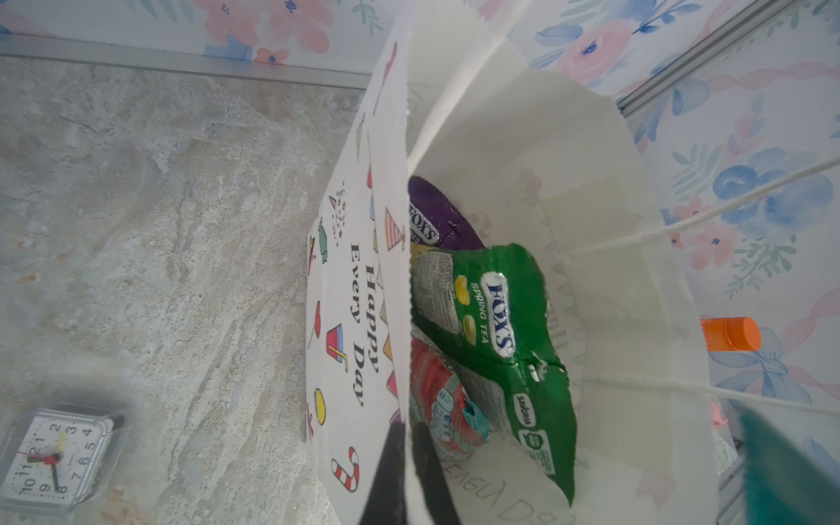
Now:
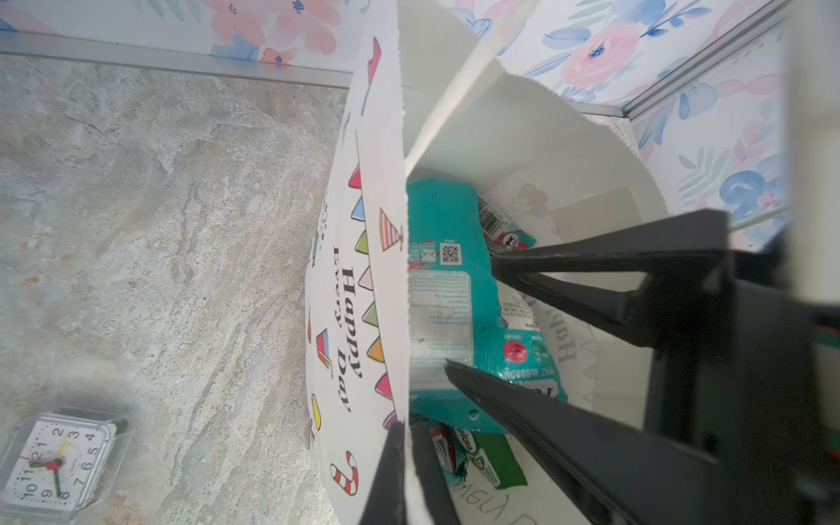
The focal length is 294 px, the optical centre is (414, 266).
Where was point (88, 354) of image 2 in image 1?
[84, 351]
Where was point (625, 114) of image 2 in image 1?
[620, 110]
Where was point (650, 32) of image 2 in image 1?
[642, 28]
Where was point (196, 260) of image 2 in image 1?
[191, 258]
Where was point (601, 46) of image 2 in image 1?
[594, 43]
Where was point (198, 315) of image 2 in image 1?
[194, 312]
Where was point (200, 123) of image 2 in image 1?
[194, 123]
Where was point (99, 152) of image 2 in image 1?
[94, 152]
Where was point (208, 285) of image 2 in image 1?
[204, 282]
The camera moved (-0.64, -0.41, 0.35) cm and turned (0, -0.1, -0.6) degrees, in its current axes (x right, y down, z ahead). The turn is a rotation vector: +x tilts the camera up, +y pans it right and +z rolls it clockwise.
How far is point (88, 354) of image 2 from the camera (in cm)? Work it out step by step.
In image 1: (84, 351)
Lens distortion: small
Without the rotation = (84, 351) rotated by (0, 0.1, 0.6) degrees = (84, 347)
Disparity in y = 347 − 354 = -7 px, too small to triangulate
Depth by eye ≈ 24.6 cm
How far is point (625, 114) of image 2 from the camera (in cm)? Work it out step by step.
In image 1: (620, 110)
Lens distortion: small, but non-square pixels can throw off triangulation
Depth by eye ≈ 71.7 cm
